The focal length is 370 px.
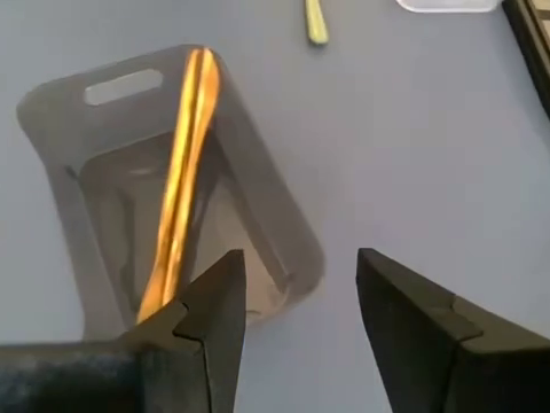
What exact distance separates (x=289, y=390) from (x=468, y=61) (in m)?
0.363

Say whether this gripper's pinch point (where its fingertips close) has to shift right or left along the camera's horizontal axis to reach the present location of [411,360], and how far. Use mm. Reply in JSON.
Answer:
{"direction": "right", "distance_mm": 20}

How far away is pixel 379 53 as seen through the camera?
38.5 centimetres

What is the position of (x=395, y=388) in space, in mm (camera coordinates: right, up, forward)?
(27, -40, 82)

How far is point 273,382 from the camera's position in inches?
9.86

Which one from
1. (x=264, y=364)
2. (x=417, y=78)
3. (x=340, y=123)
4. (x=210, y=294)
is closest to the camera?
(x=210, y=294)

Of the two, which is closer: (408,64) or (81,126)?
(81,126)

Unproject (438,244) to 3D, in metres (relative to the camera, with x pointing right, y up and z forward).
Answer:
(0.131, -0.031, 0.304)

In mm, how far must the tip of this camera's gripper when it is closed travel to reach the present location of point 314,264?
181

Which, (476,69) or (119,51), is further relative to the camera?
(476,69)

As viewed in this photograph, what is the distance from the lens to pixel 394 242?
30.1cm

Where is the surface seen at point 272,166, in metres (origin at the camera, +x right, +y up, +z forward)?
(-0.003, 0.034, 0.319)

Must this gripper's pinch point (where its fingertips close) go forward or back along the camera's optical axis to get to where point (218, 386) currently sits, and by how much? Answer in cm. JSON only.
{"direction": "back", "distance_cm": 3.9}

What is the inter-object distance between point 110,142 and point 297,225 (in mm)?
167

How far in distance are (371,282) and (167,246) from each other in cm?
18.1

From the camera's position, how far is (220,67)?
26.4 centimetres

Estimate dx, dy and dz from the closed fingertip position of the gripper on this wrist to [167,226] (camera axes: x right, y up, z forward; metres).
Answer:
(-0.079, 0.005, 0.138)

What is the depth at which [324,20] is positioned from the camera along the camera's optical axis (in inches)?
15.66

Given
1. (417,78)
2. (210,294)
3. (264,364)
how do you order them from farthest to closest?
1. (417,78)
2. (264,364)
3. (210,294)

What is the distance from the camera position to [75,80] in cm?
24.2

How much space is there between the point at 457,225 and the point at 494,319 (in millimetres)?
270

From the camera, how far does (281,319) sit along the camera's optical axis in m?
0.268

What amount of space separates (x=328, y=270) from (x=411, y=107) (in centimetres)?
18.4

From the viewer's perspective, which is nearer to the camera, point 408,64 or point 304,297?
point 304,297

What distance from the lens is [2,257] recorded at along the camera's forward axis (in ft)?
0.872

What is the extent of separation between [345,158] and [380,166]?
0.104 ft

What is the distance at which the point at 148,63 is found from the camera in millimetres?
259
